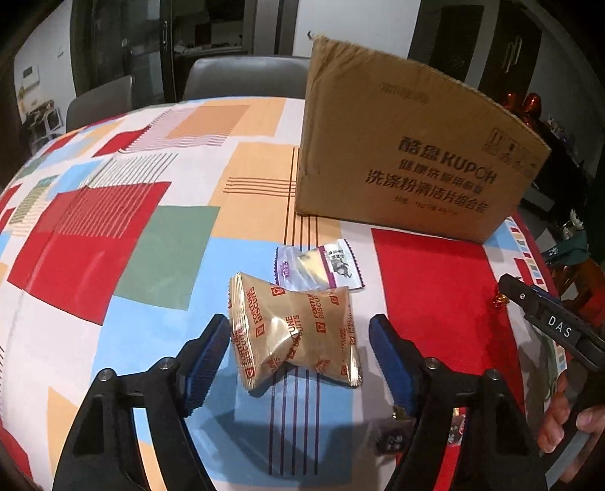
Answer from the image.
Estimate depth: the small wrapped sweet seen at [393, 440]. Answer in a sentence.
The distance between the lens and the small wrapped sweet seen at [393, 440] is 9.8 centimeters.
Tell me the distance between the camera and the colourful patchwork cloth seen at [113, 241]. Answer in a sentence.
From the lens, the colourful patchwork cloth seen at [113, 241] is about 17.2 centimeters away.
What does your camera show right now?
Your gripper's jaws are reaching over a table with a colourful patchwork cloth, towards a gold wrapped snack with a smaller wrapped item and a brown box behind it, while a hand holds a dark device at the right.
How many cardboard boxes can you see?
Just one.
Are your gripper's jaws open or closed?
They are open.
